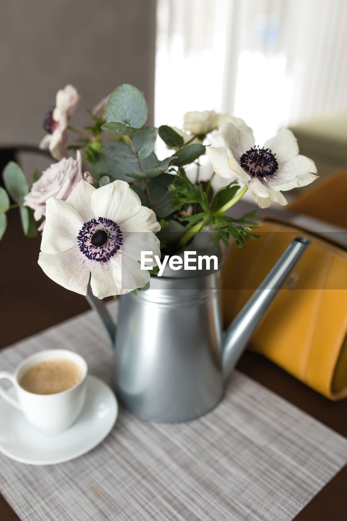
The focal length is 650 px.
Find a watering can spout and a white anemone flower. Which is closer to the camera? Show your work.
Watering can spout: at (259, 305), depth ≈ 66.2 cm
White anemone flower: at (98, 239), depth ≈ 51.3 cm
Compare the depths: 51.3 < 66.2
Closer: white anemone flower
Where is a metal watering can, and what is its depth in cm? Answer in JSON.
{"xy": [184, 340], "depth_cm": 61.7}
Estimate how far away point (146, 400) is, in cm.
64.7
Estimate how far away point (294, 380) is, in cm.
72.7
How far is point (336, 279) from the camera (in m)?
0.682
